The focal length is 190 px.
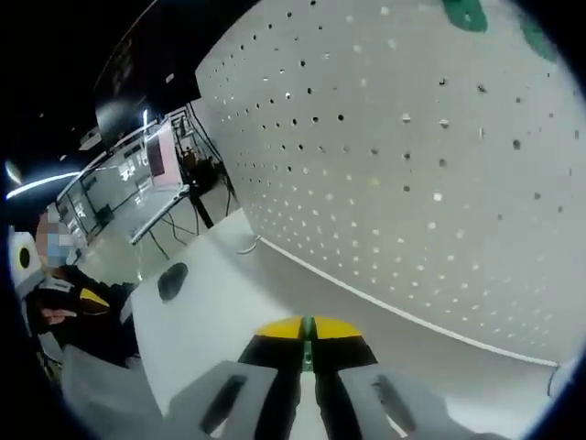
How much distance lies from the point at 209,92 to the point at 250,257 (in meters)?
0.319

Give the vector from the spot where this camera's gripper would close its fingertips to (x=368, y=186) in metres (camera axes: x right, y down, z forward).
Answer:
(0.041, -0.087, 0.025)

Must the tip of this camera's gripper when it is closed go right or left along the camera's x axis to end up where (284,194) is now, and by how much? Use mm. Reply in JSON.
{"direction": "left", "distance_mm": 38}

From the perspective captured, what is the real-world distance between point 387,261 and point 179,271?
1.372 ft

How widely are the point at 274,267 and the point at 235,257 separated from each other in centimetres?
10.1

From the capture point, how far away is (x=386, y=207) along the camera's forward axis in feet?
0.496

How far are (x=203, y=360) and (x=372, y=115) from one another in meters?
0.357

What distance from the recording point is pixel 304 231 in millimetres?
268

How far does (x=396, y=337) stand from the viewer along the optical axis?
0.645 feet

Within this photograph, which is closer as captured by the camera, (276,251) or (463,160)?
(463,160)

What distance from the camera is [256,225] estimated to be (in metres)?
0.388

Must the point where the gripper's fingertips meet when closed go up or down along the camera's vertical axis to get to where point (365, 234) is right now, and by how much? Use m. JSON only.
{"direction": "up", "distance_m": 0.046}

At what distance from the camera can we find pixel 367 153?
0.134m

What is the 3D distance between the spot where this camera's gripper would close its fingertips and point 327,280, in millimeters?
173

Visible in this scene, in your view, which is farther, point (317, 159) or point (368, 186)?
point (317, 159)

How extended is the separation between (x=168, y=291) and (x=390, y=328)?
1.384ft

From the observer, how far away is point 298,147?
18.0 cm

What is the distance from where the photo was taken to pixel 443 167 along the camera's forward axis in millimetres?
98

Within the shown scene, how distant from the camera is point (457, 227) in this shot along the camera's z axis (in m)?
0.111

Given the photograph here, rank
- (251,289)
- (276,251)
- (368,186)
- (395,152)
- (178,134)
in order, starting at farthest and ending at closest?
(178,134) → (276,251) → (251,289) → (368,186) → (395,152)

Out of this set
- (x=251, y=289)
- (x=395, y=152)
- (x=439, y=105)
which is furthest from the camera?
(x=251, y=289)

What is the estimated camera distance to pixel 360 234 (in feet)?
0.633

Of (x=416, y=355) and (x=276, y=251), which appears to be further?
(x=276, y=251)

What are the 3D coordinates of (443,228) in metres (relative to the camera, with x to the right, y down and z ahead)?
(0.106, 0.003, 0.121)

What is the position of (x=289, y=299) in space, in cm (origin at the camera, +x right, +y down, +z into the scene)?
(-2.3, 11.4, 28.4)

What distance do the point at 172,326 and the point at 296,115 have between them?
1.282 feet

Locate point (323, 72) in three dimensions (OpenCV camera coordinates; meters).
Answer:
(0.014, -0.114, 0.112)
